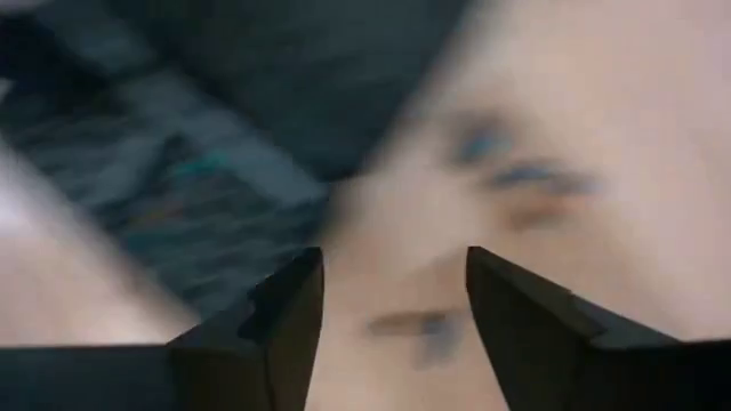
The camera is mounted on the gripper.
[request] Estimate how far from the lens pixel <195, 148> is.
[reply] Pixel <195, 148> has a depth from the camera of 0.170m.
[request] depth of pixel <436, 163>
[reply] Judging by eye, pixel <436, 163> is 0.150m from the camera.
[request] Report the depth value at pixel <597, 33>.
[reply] The distance between the lens and pixel <597, 33> is 0.135m.
